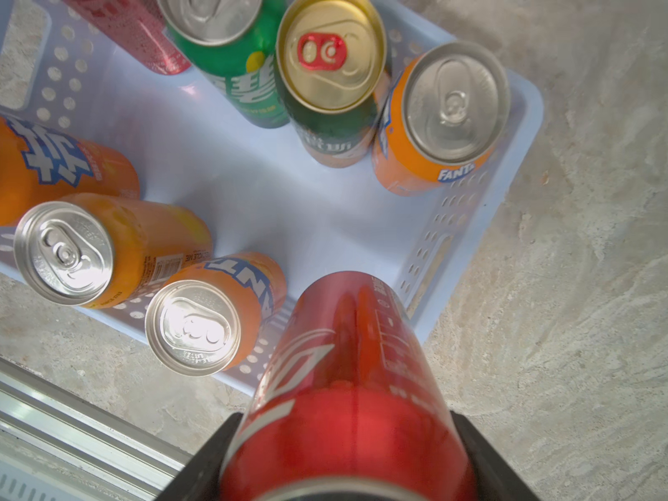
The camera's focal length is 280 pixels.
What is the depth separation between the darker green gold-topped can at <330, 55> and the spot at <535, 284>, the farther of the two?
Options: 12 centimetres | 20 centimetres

12 centimetres

